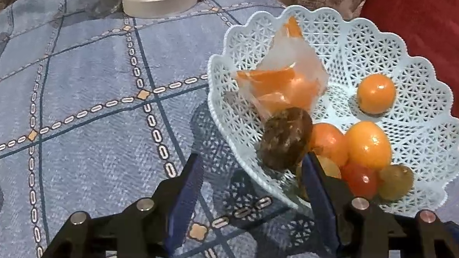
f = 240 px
What is the length of the brown fruit at its widest or tallest, whichever is longer, in millimetres?
41 millimetres.
Find the true width of the brown fruit. Answer in millimetres.
28 millimetres.
What's the depth to the lattice basket, in millimetres?
193 millimetres.
Estimate how far the bag @ (286, 74) lies from the lattice basket @ (425, 82) in the physical scene. Answer in millimetres.
155 millimetres.
What's the depth of the brown fruit in this frame, in millimetres?
133 millimetres.
